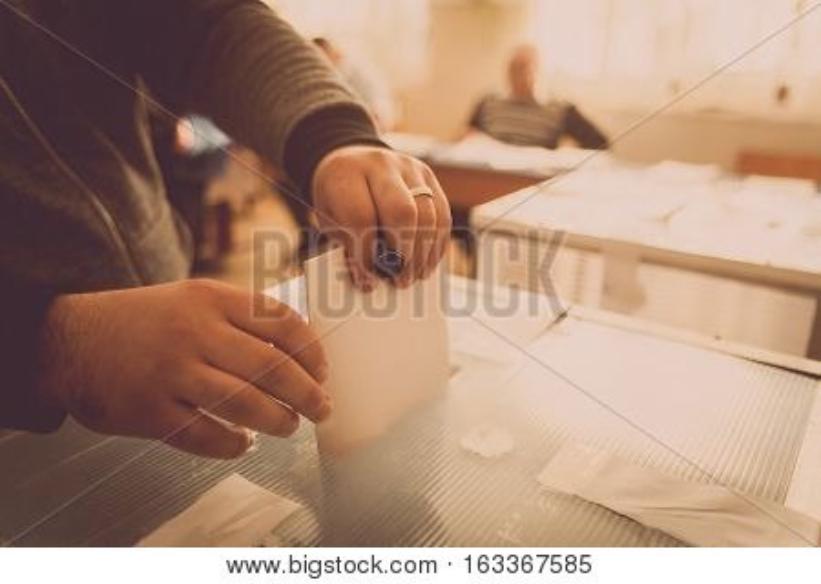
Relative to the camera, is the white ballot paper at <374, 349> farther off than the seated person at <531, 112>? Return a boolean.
false
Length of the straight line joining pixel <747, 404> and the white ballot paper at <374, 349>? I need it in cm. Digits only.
34.6
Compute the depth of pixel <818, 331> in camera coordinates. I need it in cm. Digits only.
127.0
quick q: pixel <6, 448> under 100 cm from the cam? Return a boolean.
true
